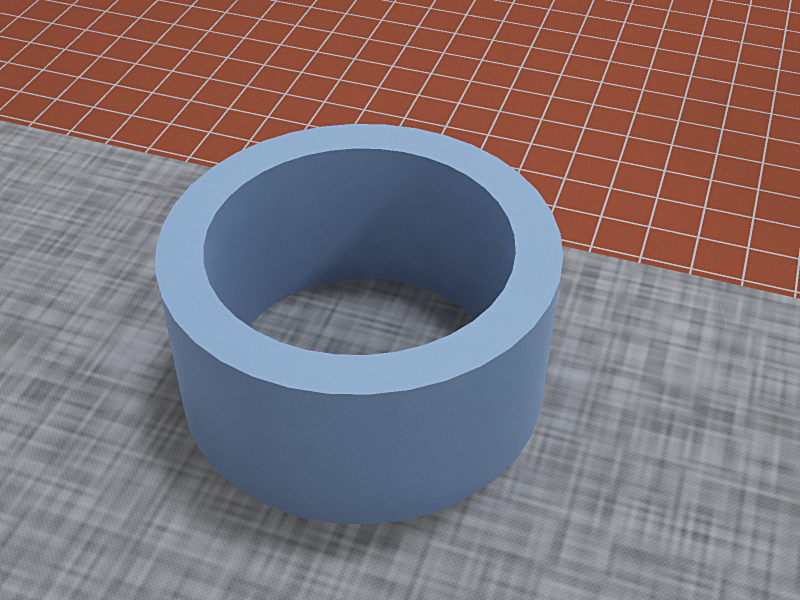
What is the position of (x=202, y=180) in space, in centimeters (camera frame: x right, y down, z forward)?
(-5.1, -3.1, 28.0)

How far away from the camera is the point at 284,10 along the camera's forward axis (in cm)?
163.7

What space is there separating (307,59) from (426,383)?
1.364m

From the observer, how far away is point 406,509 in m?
0.259

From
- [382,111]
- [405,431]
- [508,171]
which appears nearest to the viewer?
[405,431]

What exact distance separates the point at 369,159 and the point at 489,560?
0.111 m

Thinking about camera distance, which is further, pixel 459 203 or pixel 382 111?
pixel 382 111

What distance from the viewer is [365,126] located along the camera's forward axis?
0.298m

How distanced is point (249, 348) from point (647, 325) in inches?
5.02

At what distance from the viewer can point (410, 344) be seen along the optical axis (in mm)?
304

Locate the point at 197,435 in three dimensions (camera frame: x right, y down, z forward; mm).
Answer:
(-51, 34, 273)

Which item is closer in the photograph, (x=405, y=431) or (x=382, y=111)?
(x=405, y=431)

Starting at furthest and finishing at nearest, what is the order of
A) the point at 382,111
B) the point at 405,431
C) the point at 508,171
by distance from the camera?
the point at 382,111
the point at 508,171
the point at 405,431

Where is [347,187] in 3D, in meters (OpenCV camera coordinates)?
(-0.015, -0.031, 0.299)

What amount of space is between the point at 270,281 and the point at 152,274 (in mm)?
41

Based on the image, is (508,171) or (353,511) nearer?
(353,511)

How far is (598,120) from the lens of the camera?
143.3 cm

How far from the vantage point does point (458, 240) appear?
299 millimetres

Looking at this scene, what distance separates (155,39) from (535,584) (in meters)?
1.452

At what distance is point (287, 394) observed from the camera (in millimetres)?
231

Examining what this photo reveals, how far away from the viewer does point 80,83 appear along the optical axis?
1491 millimetres

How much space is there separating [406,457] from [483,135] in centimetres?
119.4

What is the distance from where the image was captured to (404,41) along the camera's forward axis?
1574 millimetres
